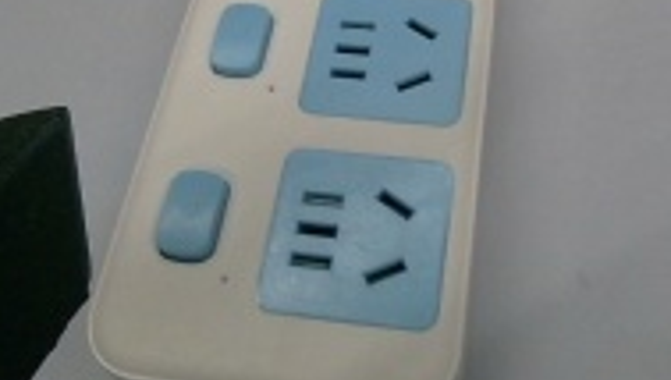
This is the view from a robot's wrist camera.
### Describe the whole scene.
An off-white power strip lies at an angle on a plain greyish surface, with two light blue socket panels and two matching switches in view. A dark, greenish-black object sits at the left edge of the photo.

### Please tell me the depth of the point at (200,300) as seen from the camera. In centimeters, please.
The depth at the point at (200,300) is 15.0 centimeters.

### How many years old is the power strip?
I can't tell the power strip's age from this photo.

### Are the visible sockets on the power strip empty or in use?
Empty, nothing plugged in.

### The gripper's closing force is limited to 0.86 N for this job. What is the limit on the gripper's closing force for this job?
The gripper's closing force is limited to 0.86 N.

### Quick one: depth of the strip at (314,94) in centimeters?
Relative to the camera, the strip at (314,94) sits at a depth of 16.4 centimeters.

